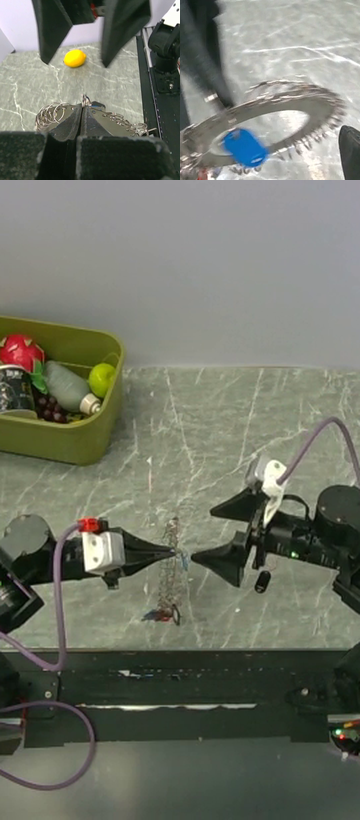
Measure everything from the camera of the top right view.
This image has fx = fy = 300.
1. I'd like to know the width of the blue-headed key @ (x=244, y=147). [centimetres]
2.1 cm
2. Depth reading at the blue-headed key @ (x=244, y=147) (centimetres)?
20.3 cm
